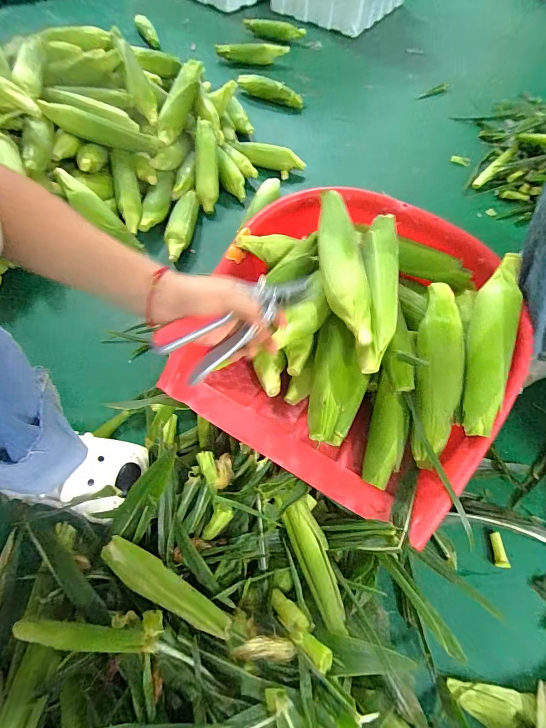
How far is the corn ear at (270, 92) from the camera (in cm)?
114.1
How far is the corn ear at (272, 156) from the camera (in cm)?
96.1
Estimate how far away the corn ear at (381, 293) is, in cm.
47.1
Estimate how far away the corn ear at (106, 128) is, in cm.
80.4
